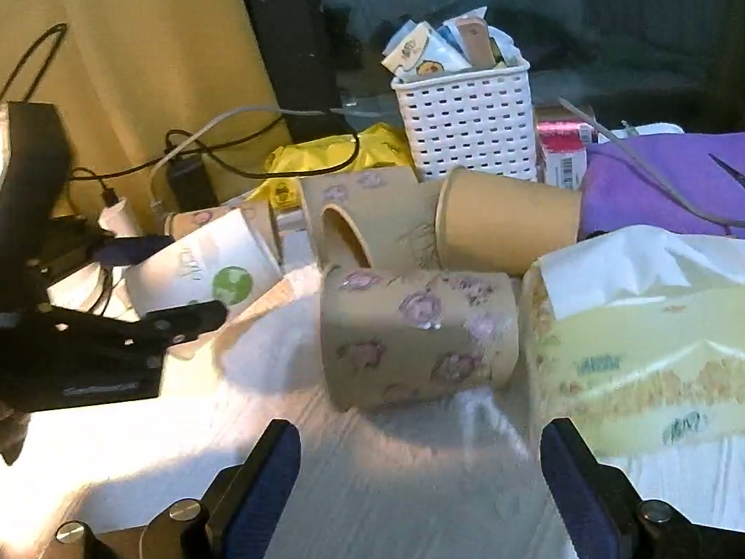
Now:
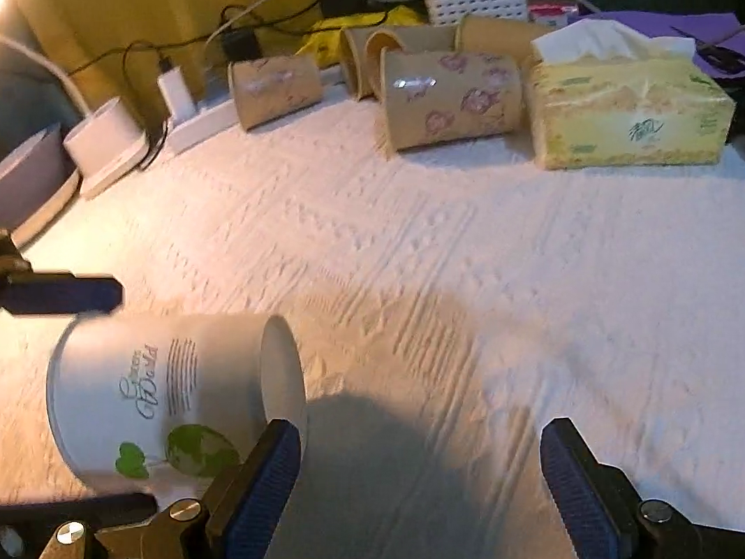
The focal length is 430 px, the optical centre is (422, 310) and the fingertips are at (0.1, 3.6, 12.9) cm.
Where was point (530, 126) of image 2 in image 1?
[527, 384]
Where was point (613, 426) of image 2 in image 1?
out of view
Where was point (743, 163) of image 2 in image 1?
out of view
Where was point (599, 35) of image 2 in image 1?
[641, 258]
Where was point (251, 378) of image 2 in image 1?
out of view
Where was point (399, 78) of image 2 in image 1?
[343, 340]
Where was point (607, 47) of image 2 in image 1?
[649, 278]
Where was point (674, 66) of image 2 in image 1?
[739, 304]
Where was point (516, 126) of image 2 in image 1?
[508, 381]
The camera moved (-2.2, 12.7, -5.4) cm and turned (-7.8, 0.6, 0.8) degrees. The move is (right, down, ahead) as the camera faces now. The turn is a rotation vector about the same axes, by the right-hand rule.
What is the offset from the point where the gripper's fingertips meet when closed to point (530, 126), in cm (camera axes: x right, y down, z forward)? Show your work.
In image 1: (527, 384)
Lens distortion: too large to triangulate
Estimated depth: about 25.7 cm
Right of the camera: about 7.1 cm
Down from the camera: about -12.0 cm
From the fingertips = (right, down, depth) - fingertips = (7.1, -12.0, 25.7) - (0.1, 3.6, 12.9) = (7.0, -15.6, 12.8) cm
Between the fingers? no
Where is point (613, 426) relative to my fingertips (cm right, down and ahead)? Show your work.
In image 1: out of view, so can't triangulate
Estimated depth: about 13.8 cm
Right of the camera: about 6.8 cm
Down from the camera: about 4.1 cm
From the fingertips = (right, down, depth) - fingertips = (6.8, 4.1, 13.8) - (0.1, 3.6, 12.9) = (6.7, 0.5, 0.9) cm
Between the fingers? no
